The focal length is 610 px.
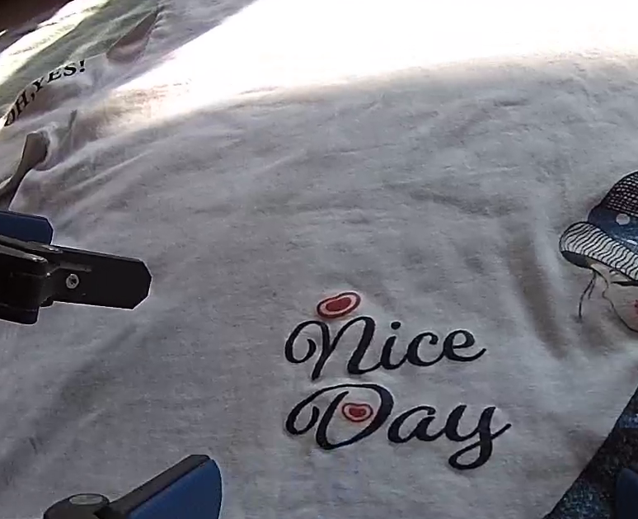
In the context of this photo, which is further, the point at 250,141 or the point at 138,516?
the point at 250,141

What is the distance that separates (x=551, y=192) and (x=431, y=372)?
0.08 meters

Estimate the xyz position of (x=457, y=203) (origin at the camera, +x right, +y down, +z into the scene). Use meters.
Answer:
(0.049, -0.020, 0.216)

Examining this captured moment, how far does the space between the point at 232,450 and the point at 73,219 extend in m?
0.18

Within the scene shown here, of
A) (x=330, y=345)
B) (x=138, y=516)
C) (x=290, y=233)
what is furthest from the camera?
(x=290, y=233)

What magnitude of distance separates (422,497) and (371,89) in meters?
0.19

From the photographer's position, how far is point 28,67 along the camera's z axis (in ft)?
1.77

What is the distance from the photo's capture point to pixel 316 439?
181 millimetres

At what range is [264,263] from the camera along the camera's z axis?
0.23 metres

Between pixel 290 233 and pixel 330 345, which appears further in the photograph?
pixel 290 233

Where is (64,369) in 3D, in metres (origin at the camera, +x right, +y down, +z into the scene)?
(-0.110, 0.044, 0.245)

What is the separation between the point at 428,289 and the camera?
19.9 centimetres

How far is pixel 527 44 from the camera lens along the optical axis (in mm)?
265

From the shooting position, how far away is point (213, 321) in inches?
8.93

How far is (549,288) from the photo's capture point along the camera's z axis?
0.18 m

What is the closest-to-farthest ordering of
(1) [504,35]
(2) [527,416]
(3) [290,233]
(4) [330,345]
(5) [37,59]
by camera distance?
(2) [527,416], (4) [330,345], (3) [290,233], (1) [504,35], (5) [37,59]

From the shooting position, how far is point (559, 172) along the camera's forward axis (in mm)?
208

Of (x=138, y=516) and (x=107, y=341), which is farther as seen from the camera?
(x=107, y=341)

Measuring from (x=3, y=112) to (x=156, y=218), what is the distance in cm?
31.8

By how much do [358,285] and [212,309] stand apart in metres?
0.06

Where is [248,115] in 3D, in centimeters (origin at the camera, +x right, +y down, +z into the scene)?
(-3.7, -7.3, 30.5)

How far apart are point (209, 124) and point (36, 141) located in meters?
0.13

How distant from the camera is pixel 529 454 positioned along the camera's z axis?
154 millimetres
